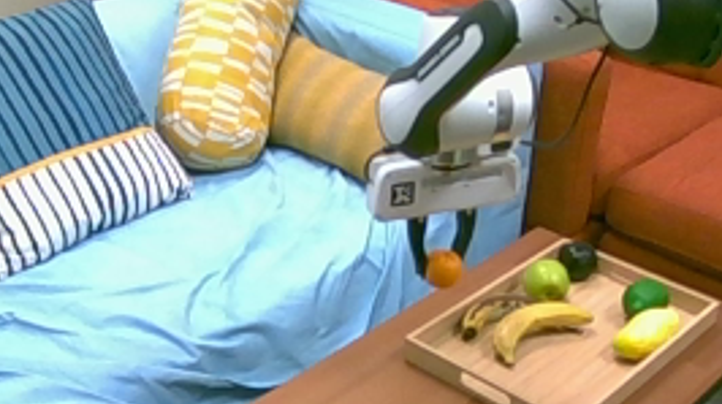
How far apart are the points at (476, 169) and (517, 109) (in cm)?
17.4
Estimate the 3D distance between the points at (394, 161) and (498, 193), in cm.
14.8
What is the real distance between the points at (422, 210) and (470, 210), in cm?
7.2
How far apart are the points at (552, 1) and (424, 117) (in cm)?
20.0
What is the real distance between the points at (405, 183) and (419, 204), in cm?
3.6
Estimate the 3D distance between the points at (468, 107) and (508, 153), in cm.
18.9
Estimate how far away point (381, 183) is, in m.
1.30
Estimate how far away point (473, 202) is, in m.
1.36
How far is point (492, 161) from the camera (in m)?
1.32
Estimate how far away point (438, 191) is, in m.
1.34
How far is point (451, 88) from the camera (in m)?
1.07
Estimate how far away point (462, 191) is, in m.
1.35
